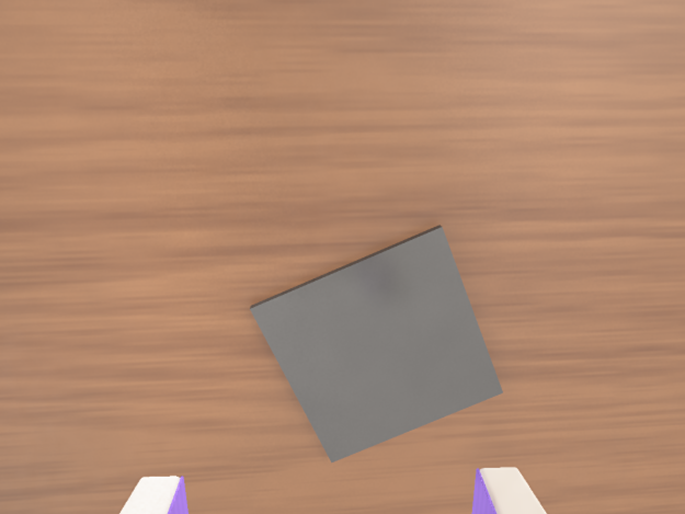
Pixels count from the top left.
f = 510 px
### Which is nearer to the camera, would you say: point column 592, row 312 or point column 408, row 138?
point column 408, row 138

### What's the camera depth reading for the tile near column 380, row 344? No need to be exact. Say it as you would aloud.
nineteen centimetres

### Is point column 144, row 105 nearer than 9 centimetres to the camera or not? Return a boolean.
false

### Can you tell how far point column 422, row 438 is from the camera? No need to be exact. Say it as you would aloud.
twenty-one centimetres

